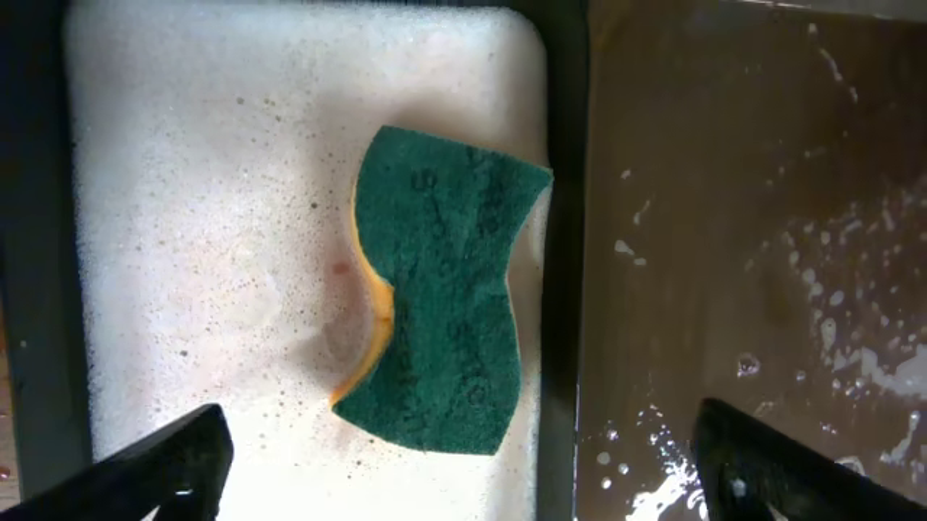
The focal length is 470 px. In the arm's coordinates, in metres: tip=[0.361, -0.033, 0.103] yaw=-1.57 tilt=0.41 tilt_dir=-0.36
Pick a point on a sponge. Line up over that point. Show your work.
Sponge: at (433, 290)
Going straight down, the gripper lands at: (429, 336)
Error right in the image ≈ 0.001 m
Error up in the image ≈ 0.017 m
Image right, in the arm's axes = (cos(yaw), sin(yaw)) = (cos(-1.57), sin(-1.57)) = (0.001, -1.000)
Image up, in the arm's axes = (-sin(yaw), cos(yaw)) = (1.000, 0.001)
Move = error right * image right + error up * image up = 0.001 * (0.001, -1.000) + 0.017 * (1.000, 0.001) = (0.017, -0.001) m
Target = tip + move = (0.361, -0.033) + (0.017, -0.001) = (0.378, -0.034) m
Distance to move = sqrt(0.017^2 + (-0.001)^2) = 0.017 m
Already lined up (within 0.02 m)? 0.017 < 0.02, so yes
